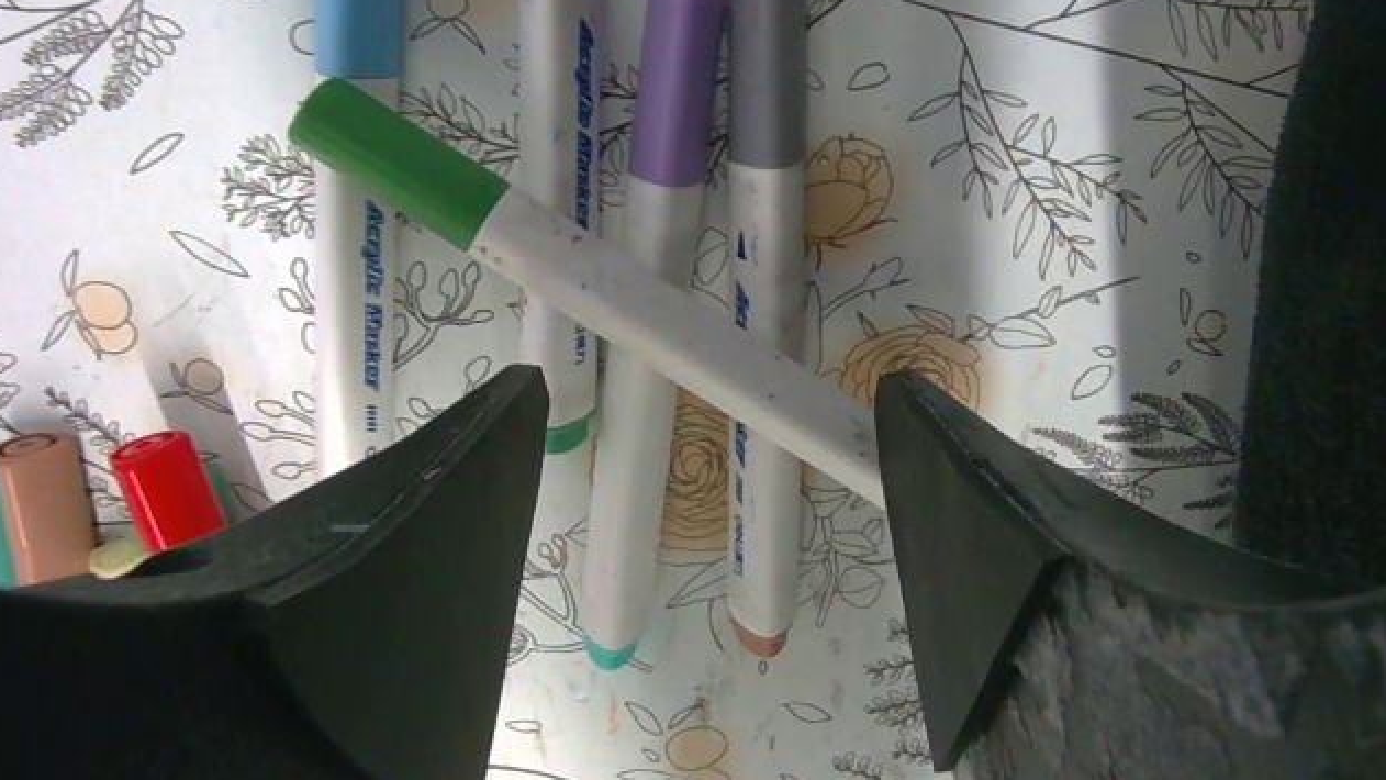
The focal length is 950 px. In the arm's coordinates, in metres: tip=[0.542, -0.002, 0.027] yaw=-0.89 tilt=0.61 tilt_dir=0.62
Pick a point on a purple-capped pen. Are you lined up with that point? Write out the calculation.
Purple-capped pen: at (668, 146)
Going straight down, the gripper lands at: (709, 384)
Offset right in the image ≈ -0.007 m
Offset up in the image ≈ 0.036 m
Image right, in the arm's axes = (cos(yaw), sin(yaw)) = (cos(-0.89), sin(-0.89)) = (0.629, -0.777)
Image up, in the arm's axes = (-sin(yaw), cos(yaw)) = (0.777, 0.629)
Move = offset right * image right + offset up * image up = -0.007 * (0.629, -0.777) + 0.036 * (0.777, 0.629) = (0.024, 0.028) m
Goal = tip + move = (0.542, -0.002) + (0.024, 0.028) = (0.566, 0.026) m
Distance to move = sqrt(0.024^2 + 0.028^2) = 0.037 m
Lined up (within 0.02 m)? 0.037 >= 0.02, so no
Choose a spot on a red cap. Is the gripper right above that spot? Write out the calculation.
Red cap: at (159, 466)
Going straight down, the gripper lands at: (709, 384)
Offset right in the image ≈ -0.088 m
Offset up in the image ≈ -0.012 m
Image right, in the arm's axes = (cos(yaw), sin(yaw)) = (cos(-0.89), sin(-0.89)) = (0.629, -0.777)
Image up, in the arm's axes = (-sin(yaw), cos(yaw)) = (0.777, 0.629)
Move = offset right * image right + offset up * image up = -0.088 * (0.629, -0.777) + (-0.012) * (0.777, 0.629) = (-0.065, 0.061) m
Goal = tip + move = (0.542, -0.002) + (-0.065, 0.061) = (0.477, 0.059) m
Distance to move = sqrt((-0.065)^2 + 0.061^2) = 0.089 m
Lined up (within 0.02 m)? 0.089 >= 0.02, so no
